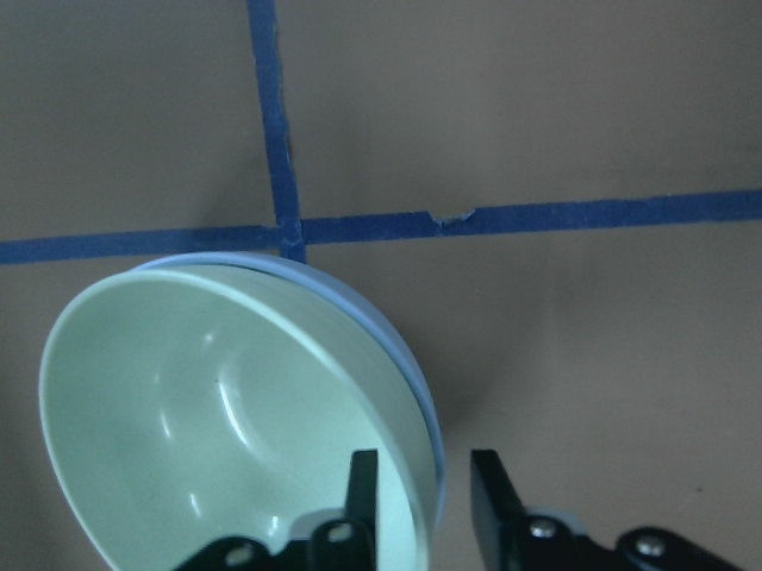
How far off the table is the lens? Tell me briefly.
It's 20.1 centimeters up.
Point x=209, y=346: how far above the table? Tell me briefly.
It's 1.8 centimeters up.
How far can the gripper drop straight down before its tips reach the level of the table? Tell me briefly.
The tips are 6.2 centimeters up.
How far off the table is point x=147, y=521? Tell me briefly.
Its height is 4.6 centimeters.
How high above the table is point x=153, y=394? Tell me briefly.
It's 2.9 centimeters up.
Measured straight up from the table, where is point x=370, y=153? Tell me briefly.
It's 0.0 centimeters up.
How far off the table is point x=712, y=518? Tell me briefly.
It's 0.0 centimeters up.
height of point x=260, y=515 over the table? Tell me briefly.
It's 2.5 centimeters up.
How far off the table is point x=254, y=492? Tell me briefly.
It's 2.1 centimeters up.
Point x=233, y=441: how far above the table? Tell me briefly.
Its height is 1.5 centimeters.
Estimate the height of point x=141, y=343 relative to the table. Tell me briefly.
Its height is 3.5 centimeters.
